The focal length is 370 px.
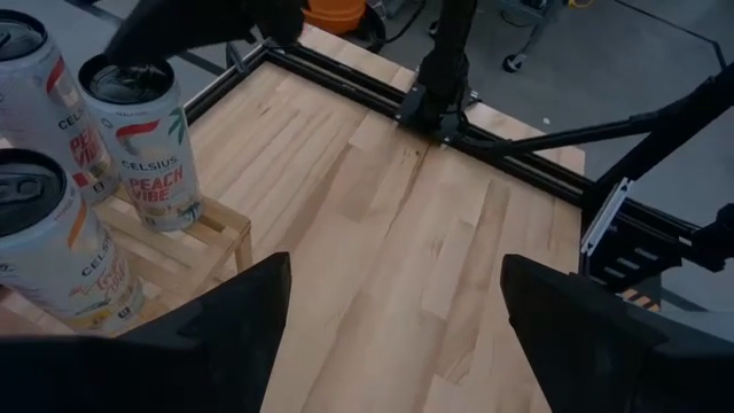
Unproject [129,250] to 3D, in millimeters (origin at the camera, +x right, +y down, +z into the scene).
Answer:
(-214, 36, 327)

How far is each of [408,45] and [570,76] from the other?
1.247m

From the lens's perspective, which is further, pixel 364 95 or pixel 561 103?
pixel 561 103

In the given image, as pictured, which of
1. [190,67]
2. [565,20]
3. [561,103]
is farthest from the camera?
[565,20]

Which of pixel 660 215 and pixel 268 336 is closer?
pixel 268 336

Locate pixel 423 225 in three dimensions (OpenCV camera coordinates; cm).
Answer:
(9.3, 2.6, 63.8)

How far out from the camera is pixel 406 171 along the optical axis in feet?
2.294

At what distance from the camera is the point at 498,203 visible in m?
0.708

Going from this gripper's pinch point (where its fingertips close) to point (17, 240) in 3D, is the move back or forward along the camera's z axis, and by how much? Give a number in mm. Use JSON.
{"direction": "forward", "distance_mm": 65}

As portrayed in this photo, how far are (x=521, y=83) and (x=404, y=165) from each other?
2.206 metres

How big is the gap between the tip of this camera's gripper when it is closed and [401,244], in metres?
0.501

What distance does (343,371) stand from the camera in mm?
478

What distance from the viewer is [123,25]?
19.7 centimetres

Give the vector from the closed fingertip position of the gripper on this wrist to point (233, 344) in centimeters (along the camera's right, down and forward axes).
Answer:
(-3.6, 0.6, -4.0)

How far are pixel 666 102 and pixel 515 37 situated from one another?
128.2cm

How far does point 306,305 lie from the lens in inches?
20.26

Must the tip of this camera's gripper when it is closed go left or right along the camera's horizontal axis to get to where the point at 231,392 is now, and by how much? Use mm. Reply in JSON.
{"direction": "left", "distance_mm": 36}

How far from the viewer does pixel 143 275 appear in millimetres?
319

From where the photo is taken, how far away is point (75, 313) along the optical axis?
0.243 m

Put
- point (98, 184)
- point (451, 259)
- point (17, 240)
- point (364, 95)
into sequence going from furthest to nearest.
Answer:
point (364, 95)
point (451, 259)
point (98, 184)
point (17, 240)

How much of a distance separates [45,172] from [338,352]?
0.385 metres

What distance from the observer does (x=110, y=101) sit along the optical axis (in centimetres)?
22.6

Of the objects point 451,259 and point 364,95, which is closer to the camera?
point 451,259

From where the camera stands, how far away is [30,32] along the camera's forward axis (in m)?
0.244

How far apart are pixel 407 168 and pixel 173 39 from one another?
533mm

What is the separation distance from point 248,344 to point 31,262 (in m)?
0.184

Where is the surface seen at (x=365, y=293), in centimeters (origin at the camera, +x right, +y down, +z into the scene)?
(-0.6, 12.1, 54.4)
